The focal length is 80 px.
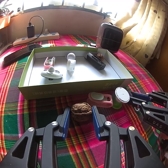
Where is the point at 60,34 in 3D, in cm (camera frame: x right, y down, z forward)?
(-15.9, -34.6, 45.7)

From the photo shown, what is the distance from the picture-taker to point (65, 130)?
0.235 feet

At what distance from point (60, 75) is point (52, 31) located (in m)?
0.464

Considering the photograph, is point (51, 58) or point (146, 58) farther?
point (146, 58)

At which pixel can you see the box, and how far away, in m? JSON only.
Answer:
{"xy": [44, 90], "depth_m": 0.112}

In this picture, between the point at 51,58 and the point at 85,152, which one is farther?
the point at 51,58

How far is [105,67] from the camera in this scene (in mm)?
237

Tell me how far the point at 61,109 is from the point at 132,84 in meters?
0.220

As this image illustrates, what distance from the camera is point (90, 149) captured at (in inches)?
3.47

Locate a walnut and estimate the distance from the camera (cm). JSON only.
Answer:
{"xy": [81, 112], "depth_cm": 10.4}

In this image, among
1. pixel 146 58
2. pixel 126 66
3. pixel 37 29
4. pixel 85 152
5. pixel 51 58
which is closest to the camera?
pixel 85 152

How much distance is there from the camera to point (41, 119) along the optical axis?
104mm

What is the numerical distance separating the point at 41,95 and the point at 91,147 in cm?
11.6

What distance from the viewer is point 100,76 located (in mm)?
200

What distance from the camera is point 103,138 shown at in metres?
0.062

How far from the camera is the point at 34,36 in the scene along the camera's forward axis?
0.988 feet

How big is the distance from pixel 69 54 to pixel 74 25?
0.406m

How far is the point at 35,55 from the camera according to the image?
0.626ft

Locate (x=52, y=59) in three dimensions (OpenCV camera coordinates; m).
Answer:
(-0.078, -0.061, 0.180)
